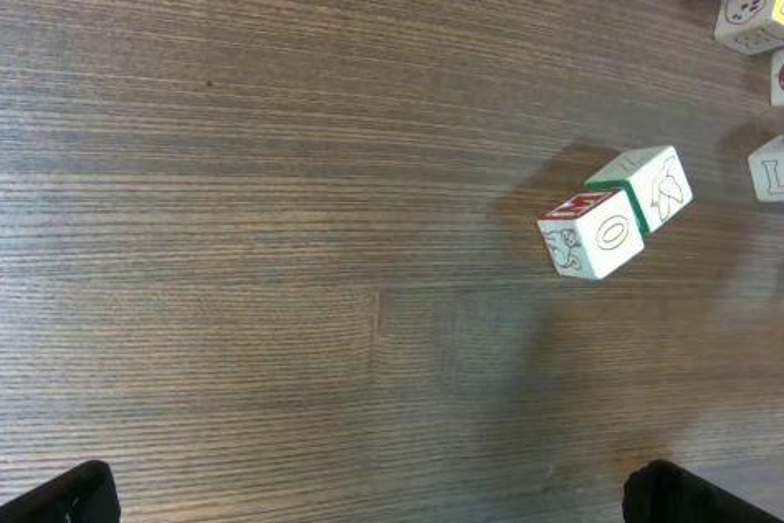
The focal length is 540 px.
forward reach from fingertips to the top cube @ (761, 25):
22.4cm
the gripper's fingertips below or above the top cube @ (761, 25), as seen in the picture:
below
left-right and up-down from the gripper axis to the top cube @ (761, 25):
right: 18.8cm, then up: 7.8cm
